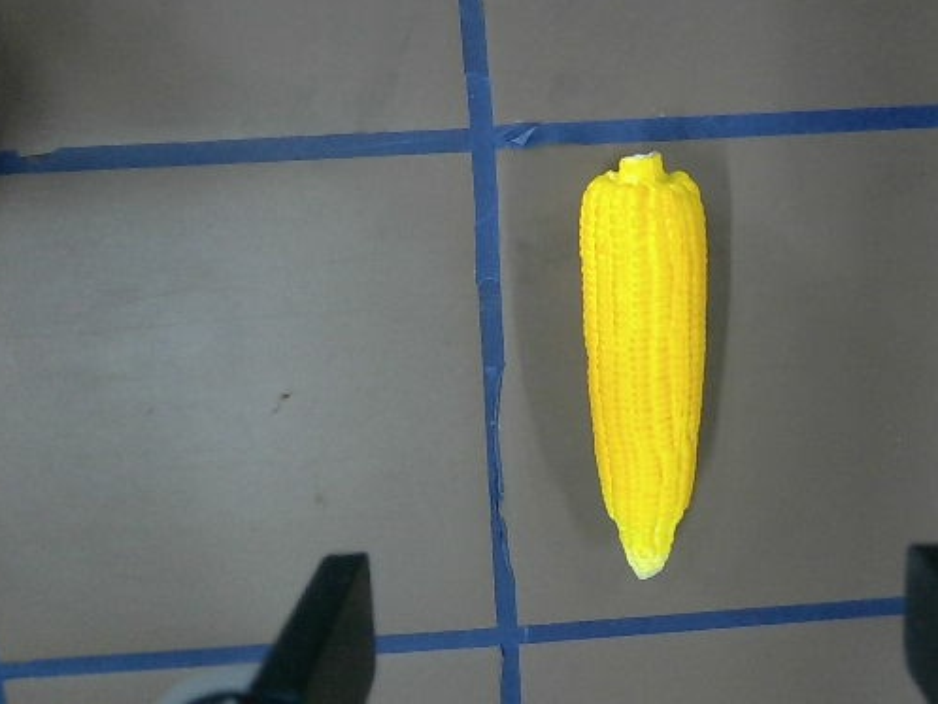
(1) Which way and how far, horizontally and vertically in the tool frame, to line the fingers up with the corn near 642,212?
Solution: right by 1.5cm, up by 5.5cm
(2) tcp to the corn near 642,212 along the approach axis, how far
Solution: 18.9cm
